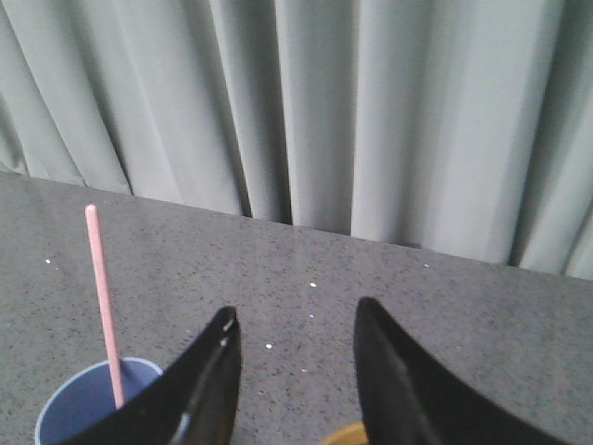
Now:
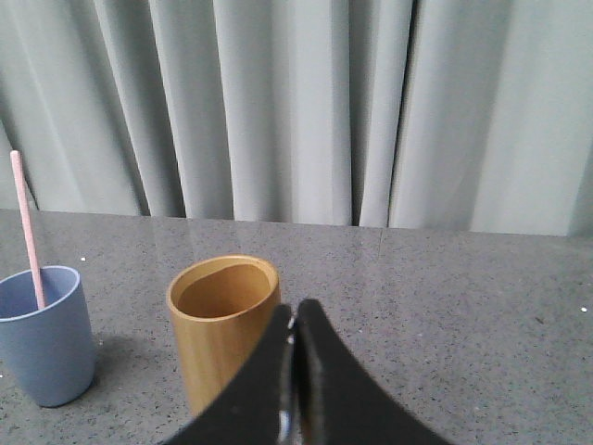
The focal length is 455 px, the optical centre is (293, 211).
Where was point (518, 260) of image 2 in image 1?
out of view
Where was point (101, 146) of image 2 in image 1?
[201, 136]
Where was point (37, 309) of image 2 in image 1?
[117, 406]
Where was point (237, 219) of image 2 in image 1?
[355, 235]
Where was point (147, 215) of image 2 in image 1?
[248, 216]
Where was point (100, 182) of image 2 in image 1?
[198, 175]
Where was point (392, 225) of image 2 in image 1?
[571, 273]
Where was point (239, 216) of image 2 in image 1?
[357, 231]
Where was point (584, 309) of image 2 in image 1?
out of view
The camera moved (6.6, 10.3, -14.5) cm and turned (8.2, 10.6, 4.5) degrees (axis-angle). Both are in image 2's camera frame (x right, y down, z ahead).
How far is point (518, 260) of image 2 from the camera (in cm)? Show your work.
Same point in image 1: out of view, so can't triangulate
Estimated depth: about 57.4 cm
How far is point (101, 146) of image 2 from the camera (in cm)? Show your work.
Same point in image 1: (201, 136)
Lens distortion: small
Corrected for the turn = (201, 136) rotated by (-8.2, -10.6, -4.5) degrees = (107, 211)
Shift in y = 211 - 146 = 65 px
Pixels from centre = 211 - 211 = 0 px
Depth = (focal length * move down - pixels from centre * move ahead) / shift = (455 * 10.3 - 0 * (-14.5)) / 65 = (4686.5 - 0) / 65 = 4686.5 / 65 = 72.1 cm
